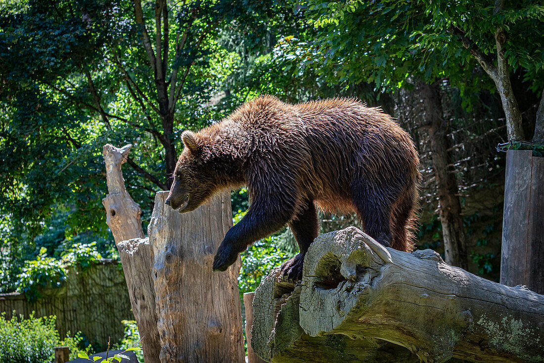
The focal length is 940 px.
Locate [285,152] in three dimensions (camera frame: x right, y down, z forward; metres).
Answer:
(0.10, -0.21, 6.67)

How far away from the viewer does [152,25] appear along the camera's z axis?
78.0 ft

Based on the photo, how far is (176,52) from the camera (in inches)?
803

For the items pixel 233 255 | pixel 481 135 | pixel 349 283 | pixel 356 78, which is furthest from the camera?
pixel 481 135

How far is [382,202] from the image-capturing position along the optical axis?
253 inches

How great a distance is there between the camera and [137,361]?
37.0ft

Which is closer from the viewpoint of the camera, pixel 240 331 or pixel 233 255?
pixel 233 255

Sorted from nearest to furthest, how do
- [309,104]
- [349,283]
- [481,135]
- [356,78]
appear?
[349,283], [309,104], [356,78], [481,135]

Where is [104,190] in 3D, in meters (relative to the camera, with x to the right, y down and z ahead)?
(-3.24, 0.17, 18.12)

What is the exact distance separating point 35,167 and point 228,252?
40.2 ft

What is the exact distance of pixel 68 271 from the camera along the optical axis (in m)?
23.3

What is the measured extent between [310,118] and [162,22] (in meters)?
18.4

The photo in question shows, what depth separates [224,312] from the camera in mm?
8758

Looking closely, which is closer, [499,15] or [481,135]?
[499,15]

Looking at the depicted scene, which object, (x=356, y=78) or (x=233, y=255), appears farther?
(x=356, y=78)

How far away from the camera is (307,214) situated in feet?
24.8

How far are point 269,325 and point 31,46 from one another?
12193 millimetres

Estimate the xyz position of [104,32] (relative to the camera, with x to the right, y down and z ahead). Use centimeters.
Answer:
(-334, -296, 1867)

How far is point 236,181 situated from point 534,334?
2.82 m

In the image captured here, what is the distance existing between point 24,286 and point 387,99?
999 cm

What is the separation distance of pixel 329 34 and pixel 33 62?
23.7 ft

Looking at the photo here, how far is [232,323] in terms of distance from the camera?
8.87 meters

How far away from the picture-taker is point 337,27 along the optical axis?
36.2 feet
